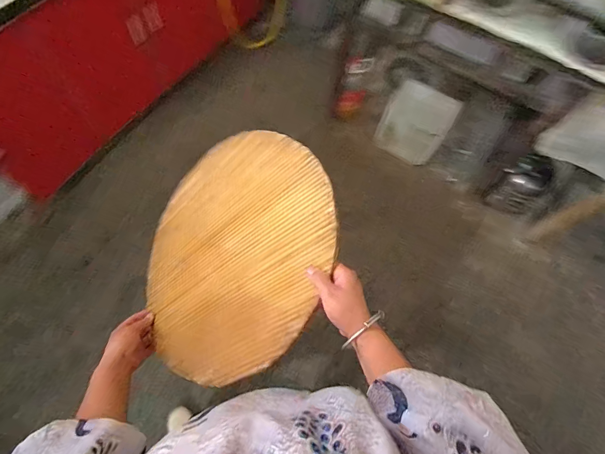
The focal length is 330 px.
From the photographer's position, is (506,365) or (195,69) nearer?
(506,365)

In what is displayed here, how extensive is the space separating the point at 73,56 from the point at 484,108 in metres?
1.803

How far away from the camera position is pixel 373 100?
1.749 meters

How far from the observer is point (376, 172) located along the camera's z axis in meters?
1.945

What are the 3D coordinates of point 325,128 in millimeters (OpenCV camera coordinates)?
(133, -569, 1929)

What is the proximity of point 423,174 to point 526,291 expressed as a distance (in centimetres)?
75.7

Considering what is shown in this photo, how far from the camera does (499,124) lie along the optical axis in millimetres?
1561

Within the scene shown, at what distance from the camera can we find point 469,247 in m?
1.820

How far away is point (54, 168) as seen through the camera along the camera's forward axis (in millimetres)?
1636

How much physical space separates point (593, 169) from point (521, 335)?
0.760 meters

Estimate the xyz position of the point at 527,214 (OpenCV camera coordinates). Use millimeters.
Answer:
(1093, -62, 1624)

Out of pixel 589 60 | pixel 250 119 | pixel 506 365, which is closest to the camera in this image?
pixel 589 60

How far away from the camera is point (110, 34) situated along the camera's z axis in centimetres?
142.3

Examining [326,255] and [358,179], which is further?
[358,179]

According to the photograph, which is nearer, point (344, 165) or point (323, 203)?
point (323, 203)

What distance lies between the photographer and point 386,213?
1979 mm

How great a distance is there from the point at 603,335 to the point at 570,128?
106.9 cm

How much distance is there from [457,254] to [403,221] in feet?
1.201

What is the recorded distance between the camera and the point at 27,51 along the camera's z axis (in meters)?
1.221

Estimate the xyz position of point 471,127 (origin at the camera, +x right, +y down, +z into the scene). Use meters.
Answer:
(0.822, -0.484, 1.631)

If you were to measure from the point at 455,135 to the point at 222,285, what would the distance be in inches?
60.38

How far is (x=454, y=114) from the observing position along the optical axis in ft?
5.376

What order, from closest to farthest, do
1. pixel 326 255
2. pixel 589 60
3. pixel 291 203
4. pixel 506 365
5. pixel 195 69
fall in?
1. pixel 326 255
2. pixel 291 203
3. pixel 589 60
4. pixel 506 365
5. pixel 195 69
